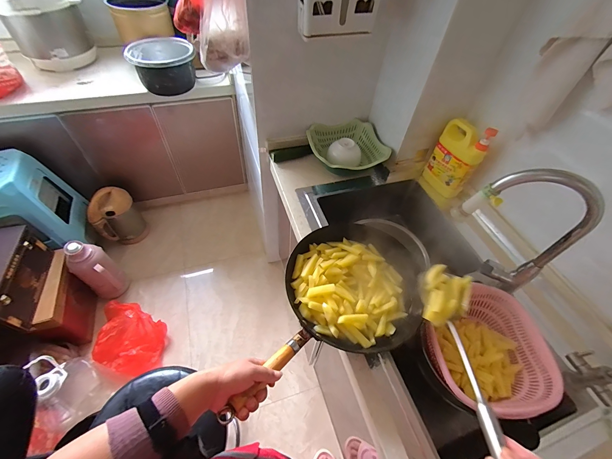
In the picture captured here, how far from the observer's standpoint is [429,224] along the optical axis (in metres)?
1.01

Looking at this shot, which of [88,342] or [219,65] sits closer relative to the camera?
[219,65]

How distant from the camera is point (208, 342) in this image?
1317 millimetres

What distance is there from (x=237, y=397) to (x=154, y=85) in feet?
4.11

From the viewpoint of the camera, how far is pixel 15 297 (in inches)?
40.61

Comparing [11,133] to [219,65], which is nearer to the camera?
[219,65]

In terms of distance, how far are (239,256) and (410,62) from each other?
1.25 m

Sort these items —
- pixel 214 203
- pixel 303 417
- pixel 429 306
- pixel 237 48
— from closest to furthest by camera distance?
pixel 429 306
pixel 237 48
pixel 303 417
pixel 214 203

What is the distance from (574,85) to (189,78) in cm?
127.9

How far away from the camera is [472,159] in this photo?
823 mm

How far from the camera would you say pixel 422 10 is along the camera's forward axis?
2.392 feet

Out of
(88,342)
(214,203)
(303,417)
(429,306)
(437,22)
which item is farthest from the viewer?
(214,203)

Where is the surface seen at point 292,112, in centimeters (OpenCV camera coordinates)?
(-4.7, -39.6, 95.0)

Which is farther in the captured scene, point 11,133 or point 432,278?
point 11,133

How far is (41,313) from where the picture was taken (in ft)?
3.50

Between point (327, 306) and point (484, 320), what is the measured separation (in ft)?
1.38

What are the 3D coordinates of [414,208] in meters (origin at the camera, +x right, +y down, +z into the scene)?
(0.392, -0.076, 1.013)

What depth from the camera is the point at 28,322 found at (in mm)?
1040

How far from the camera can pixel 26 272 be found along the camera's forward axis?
3.512 ft

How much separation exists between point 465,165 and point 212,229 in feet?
4.50

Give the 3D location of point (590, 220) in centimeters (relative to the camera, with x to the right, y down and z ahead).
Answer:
(52.3, -1.6, 51.8)

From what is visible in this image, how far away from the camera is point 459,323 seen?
70.8cm

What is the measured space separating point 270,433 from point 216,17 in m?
1.43
